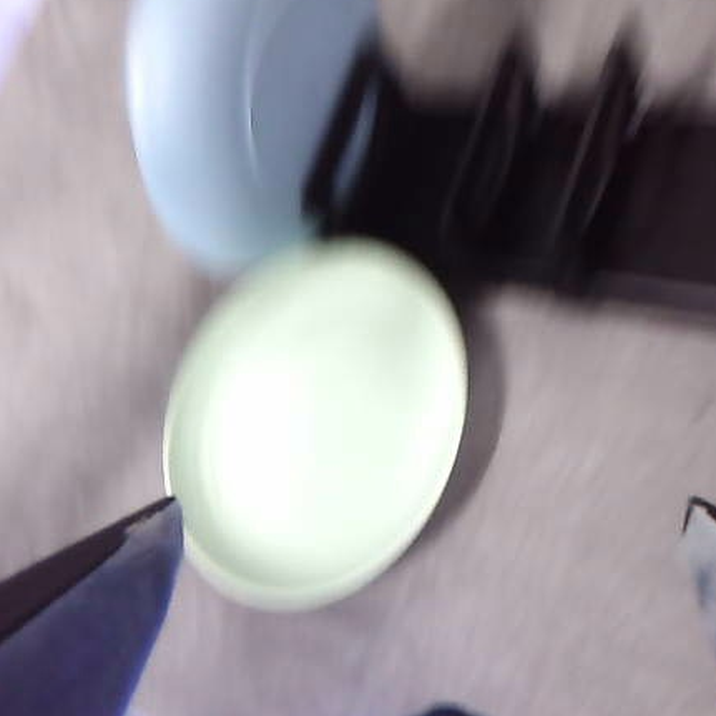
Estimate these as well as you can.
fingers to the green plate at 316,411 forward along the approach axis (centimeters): 29
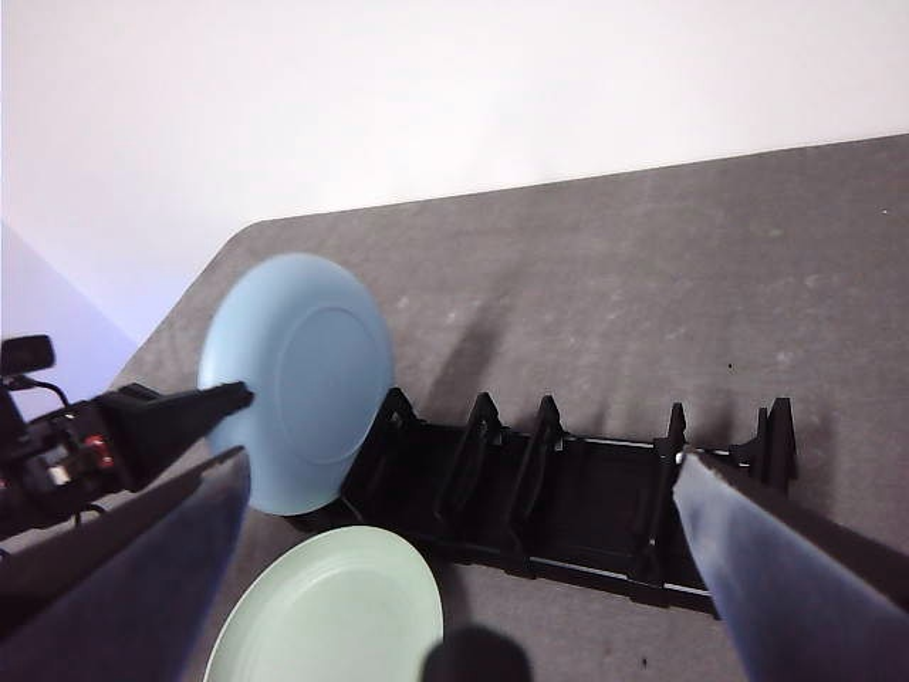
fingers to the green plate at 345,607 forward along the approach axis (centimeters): 29
